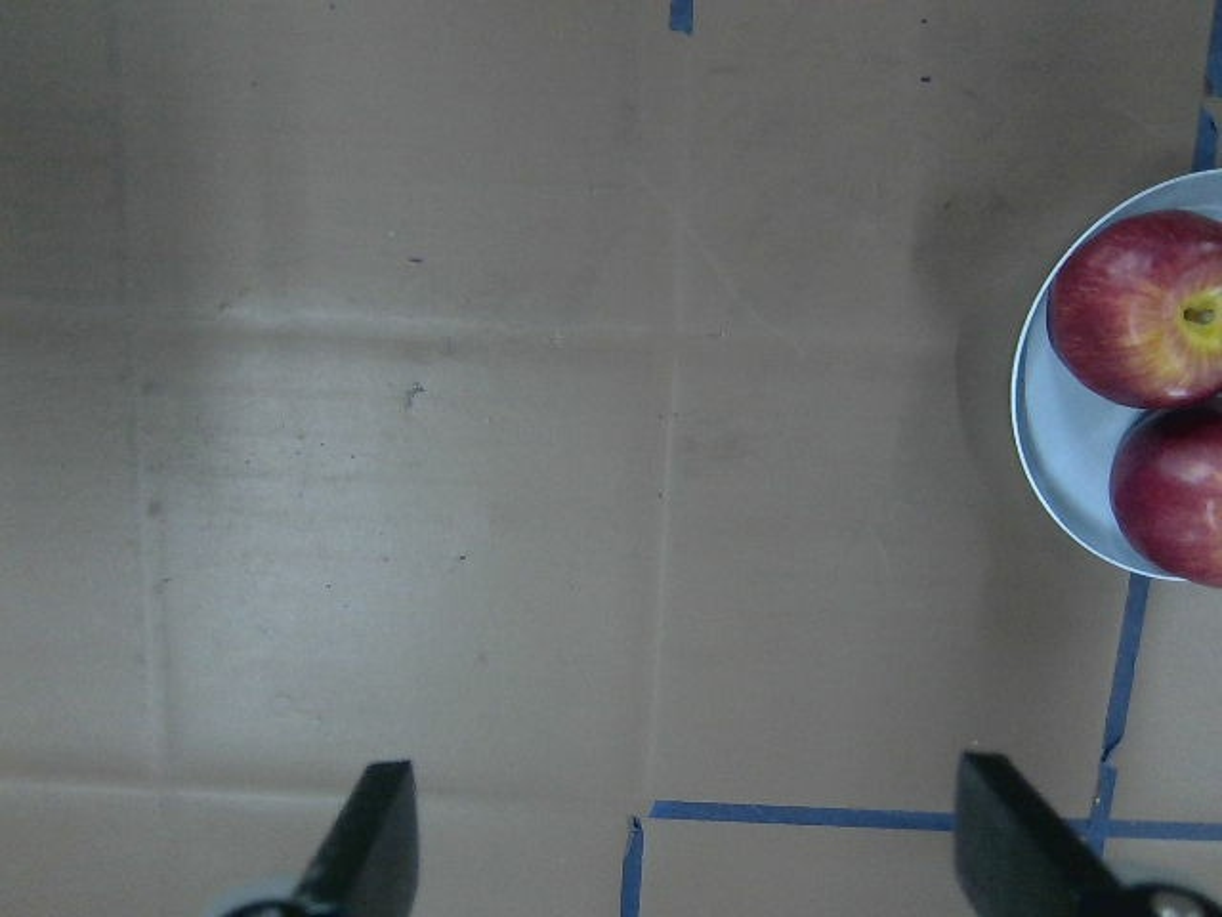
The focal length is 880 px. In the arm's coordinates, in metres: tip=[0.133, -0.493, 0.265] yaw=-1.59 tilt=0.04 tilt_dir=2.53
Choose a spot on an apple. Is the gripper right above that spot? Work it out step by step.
Apple: pixel (1135, 297)
Where the gripper would land: (653, 513)
Gap right in the picture ≈ 0.184 m
Gap up in the picture ≈ 0.094 m
Picture right, in the arm's axes = (cos(yaw), sin(yaw)) = (cos(-1.59), sin(-1.59)) = (-0.019, -1.000)
Picture up, in the arm's axes = (-sin(yaw), cos(yaw)) = (1.000, -0.019)
Move = gap right × picture right + gap up × picture up = 0.184 × (-0.019, -1.000) + 0.094 × (1.000, -0.019) = (0.091, -0.186) m
New position = tip + move = (0.133, -0.493) + (0.091, -0.186) = (0.224, -0.679) m
Length of the move = √(0.091² + (-0.186)²) = 0.207 m
Lined up (within 0.02 m)? 0.207 ≥ 0.02, so no
